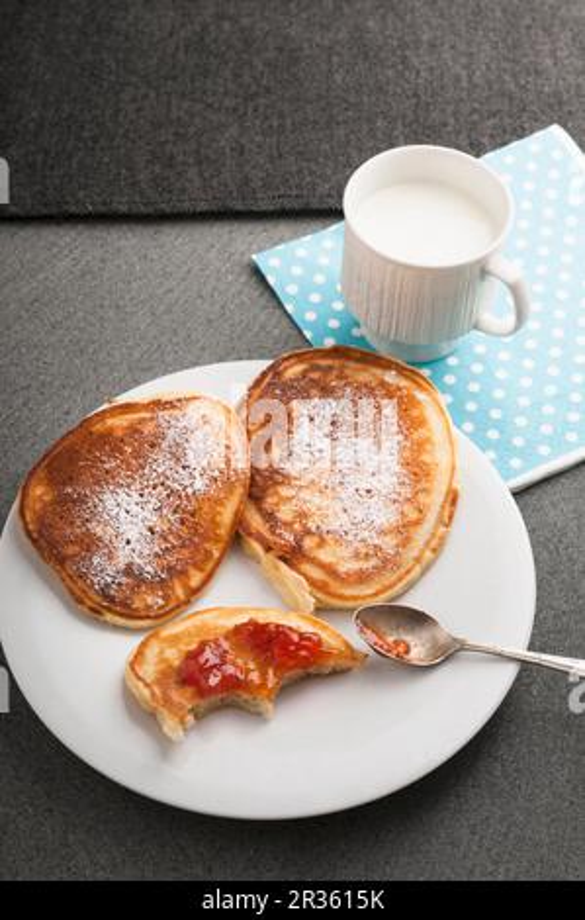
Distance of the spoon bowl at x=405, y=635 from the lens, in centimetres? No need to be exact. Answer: Depth: 74 cm.
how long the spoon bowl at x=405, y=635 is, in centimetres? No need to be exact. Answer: Probably 4 cm.
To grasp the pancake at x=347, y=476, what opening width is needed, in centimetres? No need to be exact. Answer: Something like 11 cm.
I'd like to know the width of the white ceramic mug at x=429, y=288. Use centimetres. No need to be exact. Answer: About 9 cm.
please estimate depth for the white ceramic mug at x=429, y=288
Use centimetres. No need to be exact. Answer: About 80 cm from the camera.
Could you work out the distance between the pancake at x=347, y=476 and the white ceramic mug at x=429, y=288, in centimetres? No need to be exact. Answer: Approximately 9 cm.
